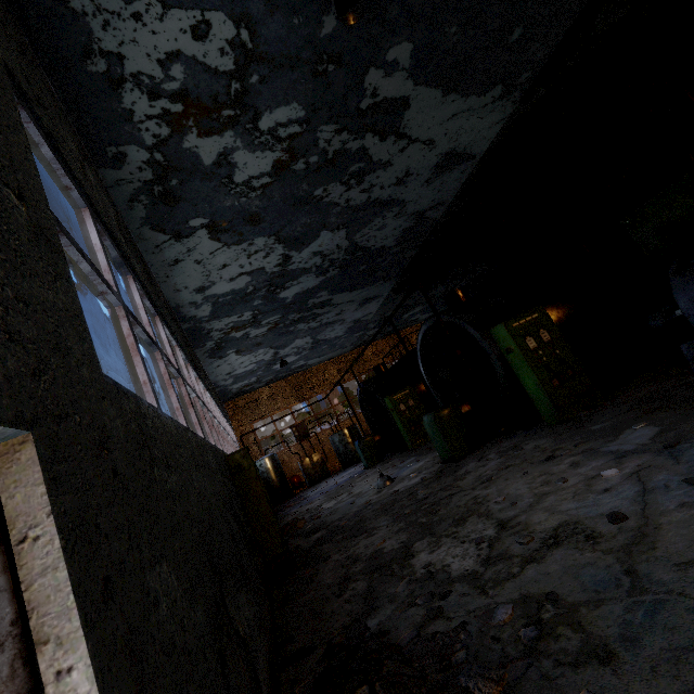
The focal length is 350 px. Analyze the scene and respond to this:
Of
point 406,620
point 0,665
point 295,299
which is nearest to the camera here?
point 0,665

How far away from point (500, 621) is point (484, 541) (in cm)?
142

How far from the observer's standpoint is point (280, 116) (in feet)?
19.0

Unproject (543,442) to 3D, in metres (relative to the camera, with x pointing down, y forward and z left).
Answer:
(1.83, 6.62, -3.76)

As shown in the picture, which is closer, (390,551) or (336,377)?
(390,551)

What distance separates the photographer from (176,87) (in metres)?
4.71

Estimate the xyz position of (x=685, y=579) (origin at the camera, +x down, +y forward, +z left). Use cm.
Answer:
(151, 226, -220)

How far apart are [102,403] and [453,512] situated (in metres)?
5.23

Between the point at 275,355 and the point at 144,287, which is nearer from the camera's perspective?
the point at 144,287

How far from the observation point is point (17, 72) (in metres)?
2.67

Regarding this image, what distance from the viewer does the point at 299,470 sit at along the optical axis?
21625mm

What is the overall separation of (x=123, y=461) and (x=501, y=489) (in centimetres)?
533

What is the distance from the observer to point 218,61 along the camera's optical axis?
4656 millimetres

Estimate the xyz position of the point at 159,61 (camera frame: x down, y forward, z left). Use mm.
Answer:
(-3593, 4363, 2352)

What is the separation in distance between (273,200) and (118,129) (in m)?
3.11

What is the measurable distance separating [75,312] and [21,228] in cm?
44

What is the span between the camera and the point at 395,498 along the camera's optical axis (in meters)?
8.07

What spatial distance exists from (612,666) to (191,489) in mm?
2973

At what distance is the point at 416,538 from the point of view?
511 cm

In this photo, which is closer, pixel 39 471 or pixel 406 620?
pixel 39 471

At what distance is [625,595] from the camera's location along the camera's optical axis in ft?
7.75

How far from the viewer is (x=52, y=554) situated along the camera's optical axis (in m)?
0.94

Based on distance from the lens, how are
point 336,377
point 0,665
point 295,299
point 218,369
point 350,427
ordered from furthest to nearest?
1. point 336,377
2. point 350,427
3. point 218,369
4. point 295,299
5. point 0,665
